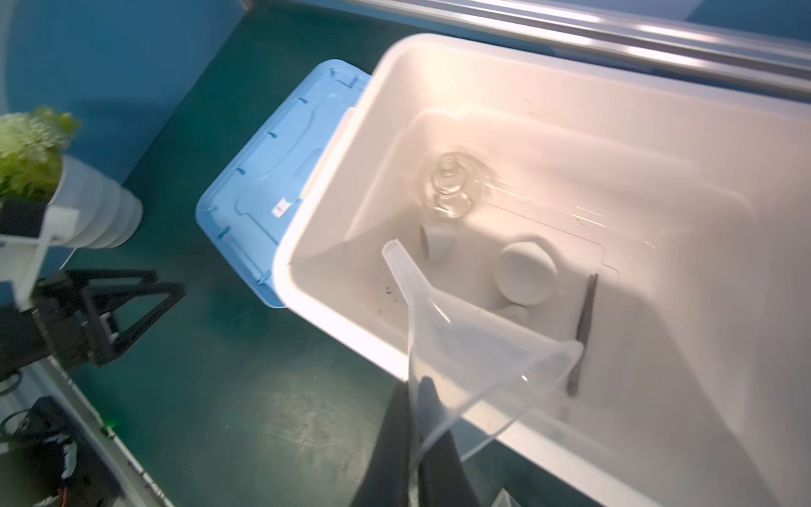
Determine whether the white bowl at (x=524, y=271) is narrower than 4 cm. No
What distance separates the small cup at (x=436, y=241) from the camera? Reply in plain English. About 32.7 cm.
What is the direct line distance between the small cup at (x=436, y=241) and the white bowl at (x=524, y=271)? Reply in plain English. It comes to 10.3 cm.
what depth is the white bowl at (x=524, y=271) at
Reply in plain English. I'd estimate 31.9 cm.
